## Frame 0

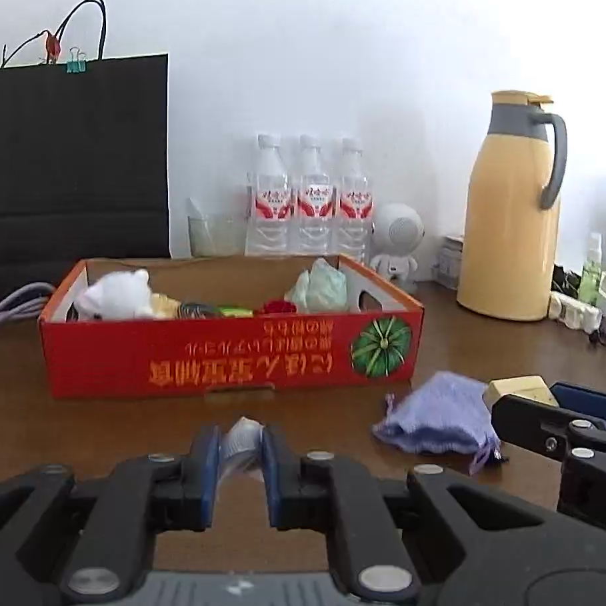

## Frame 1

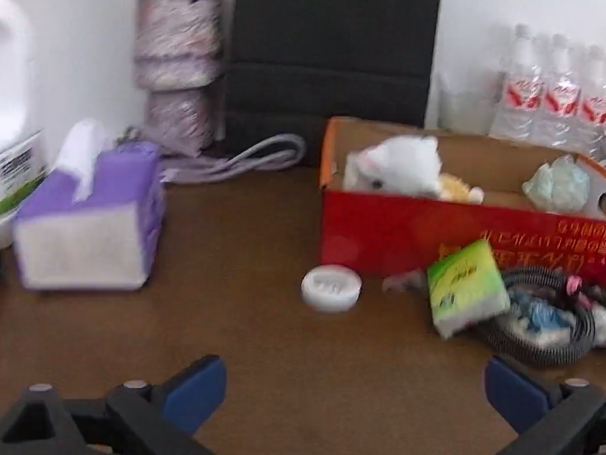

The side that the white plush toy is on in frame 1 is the right.
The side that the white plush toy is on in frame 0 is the left.
